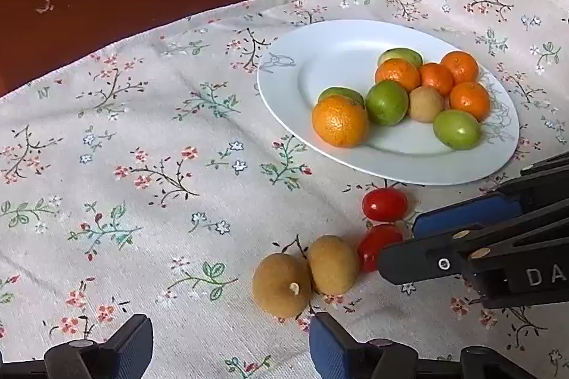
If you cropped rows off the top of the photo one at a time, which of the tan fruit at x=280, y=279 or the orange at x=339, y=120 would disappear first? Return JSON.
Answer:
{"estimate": "the orange"}
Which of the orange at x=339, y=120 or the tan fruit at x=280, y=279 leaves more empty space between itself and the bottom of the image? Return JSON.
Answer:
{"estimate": "the orange"}
